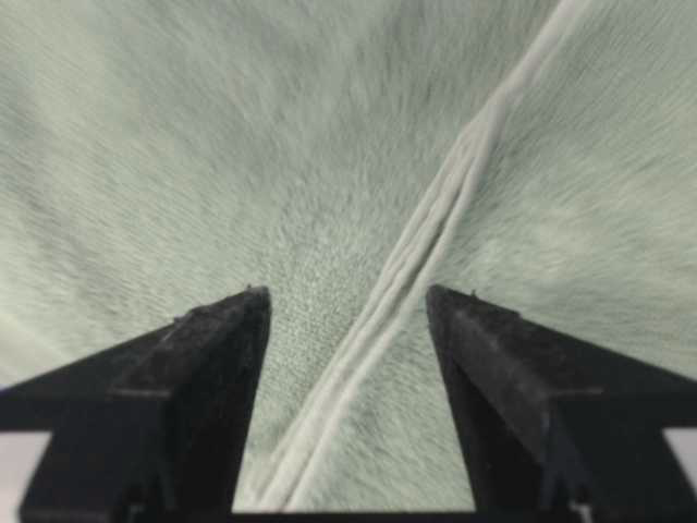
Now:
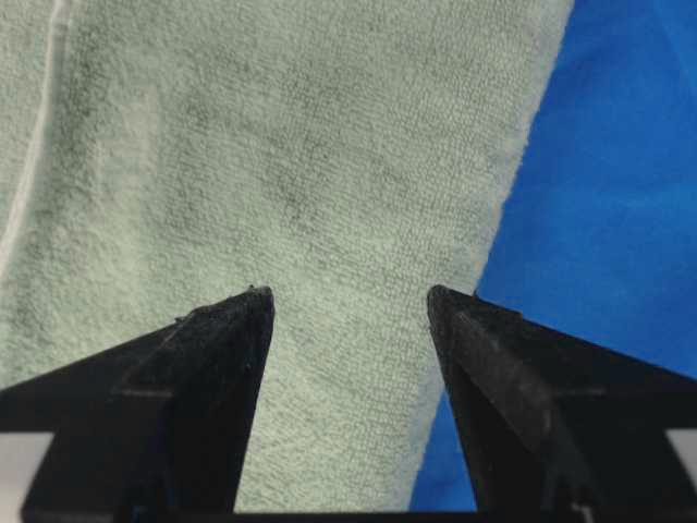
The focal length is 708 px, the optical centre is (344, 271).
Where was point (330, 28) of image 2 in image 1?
out of view
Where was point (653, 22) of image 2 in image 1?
out of view
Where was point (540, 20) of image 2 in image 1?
out of view
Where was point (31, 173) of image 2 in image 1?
[402, 262]
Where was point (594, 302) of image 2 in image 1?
out of view
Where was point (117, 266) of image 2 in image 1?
hidden
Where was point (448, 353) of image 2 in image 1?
on the gripper
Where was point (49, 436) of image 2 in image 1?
on the gripper
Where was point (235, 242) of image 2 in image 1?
hidden
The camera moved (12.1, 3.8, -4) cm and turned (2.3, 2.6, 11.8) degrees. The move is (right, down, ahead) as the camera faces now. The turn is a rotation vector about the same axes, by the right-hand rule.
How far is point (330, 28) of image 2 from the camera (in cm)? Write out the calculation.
Same point in image 1: out of view, so can't triangulate
Depth by eye ≈ 25.1 cm
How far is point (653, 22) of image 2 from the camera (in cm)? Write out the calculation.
Same point in image 1: out of view, so can't triangulate
Depth by eye ≈ 27.9 cm
